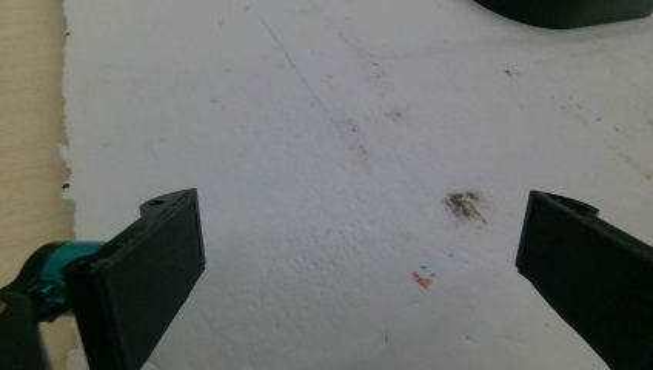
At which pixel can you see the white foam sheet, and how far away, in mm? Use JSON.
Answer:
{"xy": [324, 154], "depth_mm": 184}

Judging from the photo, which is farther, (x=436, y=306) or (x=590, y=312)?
(x=436, y=306)

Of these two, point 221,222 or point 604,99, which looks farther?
point 604,99

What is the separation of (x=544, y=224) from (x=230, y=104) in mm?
169

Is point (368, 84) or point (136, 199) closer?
point (136, 199)

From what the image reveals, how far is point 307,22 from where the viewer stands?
10.58 inches

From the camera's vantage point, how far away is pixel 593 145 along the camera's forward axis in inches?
9.01

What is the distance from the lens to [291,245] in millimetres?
149

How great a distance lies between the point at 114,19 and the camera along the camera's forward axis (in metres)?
0.231

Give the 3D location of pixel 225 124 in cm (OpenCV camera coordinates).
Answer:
(-5.6, -3.4, 18.6)

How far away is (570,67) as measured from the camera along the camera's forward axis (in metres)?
0.296

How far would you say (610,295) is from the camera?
0.069 m

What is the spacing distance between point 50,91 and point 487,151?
0.259 meters

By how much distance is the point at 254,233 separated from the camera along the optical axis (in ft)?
0.491

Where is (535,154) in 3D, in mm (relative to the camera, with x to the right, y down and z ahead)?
(135, -19, 213)

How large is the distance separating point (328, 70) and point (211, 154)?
0.354ft

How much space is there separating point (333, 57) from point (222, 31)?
0.273 feet

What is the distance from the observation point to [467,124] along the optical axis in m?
0.222
